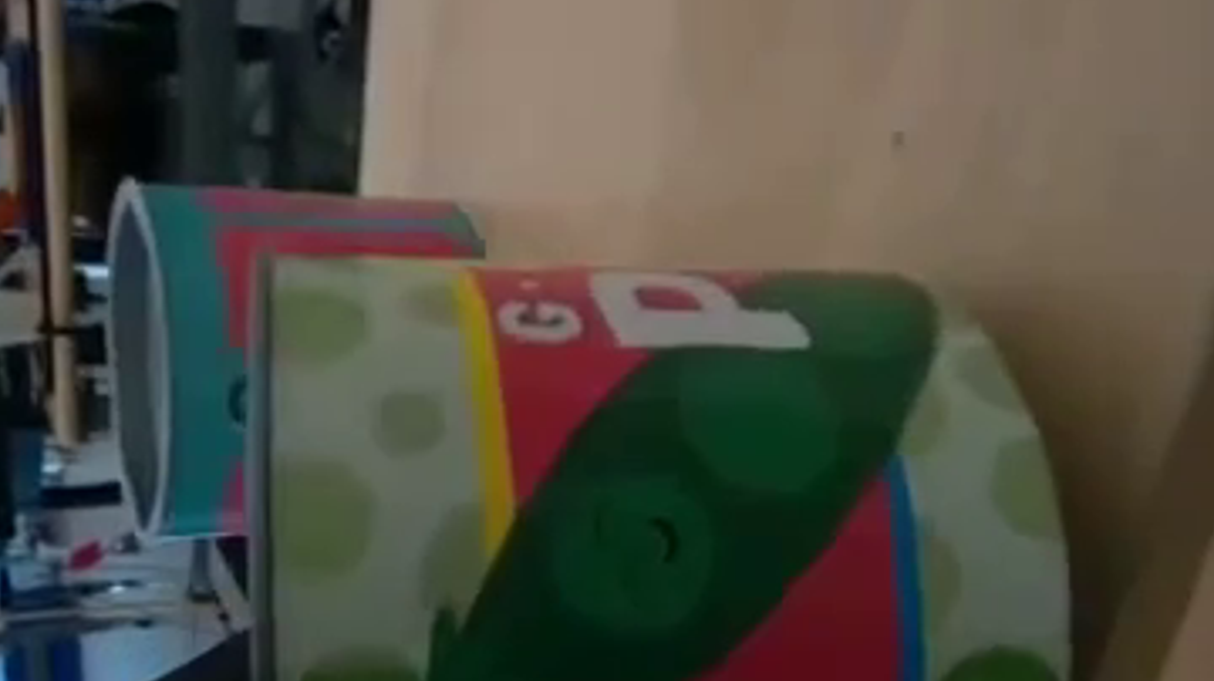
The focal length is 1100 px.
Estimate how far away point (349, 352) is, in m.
0.078
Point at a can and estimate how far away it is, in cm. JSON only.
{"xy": [659, 561], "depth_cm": 7.6}
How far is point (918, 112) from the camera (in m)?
0.109
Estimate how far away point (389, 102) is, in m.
0.229
